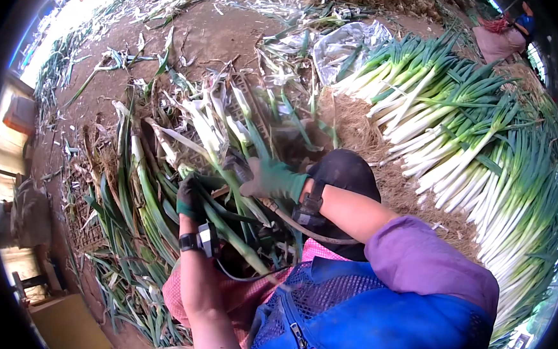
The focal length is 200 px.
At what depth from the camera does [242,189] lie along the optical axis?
0.401 meters

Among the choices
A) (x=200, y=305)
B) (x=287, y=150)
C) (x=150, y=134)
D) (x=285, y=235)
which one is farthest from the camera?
(x=287, y=150)

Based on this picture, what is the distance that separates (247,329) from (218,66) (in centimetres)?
110.9

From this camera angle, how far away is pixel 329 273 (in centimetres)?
29.2

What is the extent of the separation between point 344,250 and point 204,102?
605 millimetres

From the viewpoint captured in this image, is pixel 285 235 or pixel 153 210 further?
pixel 285 235

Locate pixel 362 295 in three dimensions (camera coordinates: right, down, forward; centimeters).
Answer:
(11.1, 16.6, 21.3)

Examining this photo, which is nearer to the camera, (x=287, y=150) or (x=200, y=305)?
(x=200, y=305)

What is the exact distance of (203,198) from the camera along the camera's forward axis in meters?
0.422

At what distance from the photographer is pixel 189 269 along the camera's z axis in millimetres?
329

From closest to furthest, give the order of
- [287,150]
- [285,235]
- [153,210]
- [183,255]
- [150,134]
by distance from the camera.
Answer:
[183,255]
[153,210]
[150,134]
[285,235]
[287,150]

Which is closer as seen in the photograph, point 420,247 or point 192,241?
point 420,247

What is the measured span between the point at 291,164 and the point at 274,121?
0.217 meters

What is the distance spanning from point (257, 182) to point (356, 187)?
0.206m

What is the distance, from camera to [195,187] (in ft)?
1.398

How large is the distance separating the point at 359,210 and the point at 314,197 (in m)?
0.089

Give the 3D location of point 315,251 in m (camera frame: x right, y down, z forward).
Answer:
(0.091, 0.194, 0.461)

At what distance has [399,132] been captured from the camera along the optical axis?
665 mm

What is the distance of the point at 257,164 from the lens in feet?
1.365

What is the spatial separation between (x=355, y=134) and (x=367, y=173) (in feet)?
1.341

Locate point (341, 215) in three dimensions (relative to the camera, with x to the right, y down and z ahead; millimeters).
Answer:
(116, 77, 350)

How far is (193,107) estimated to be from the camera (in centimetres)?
58.4

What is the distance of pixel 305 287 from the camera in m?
0.278
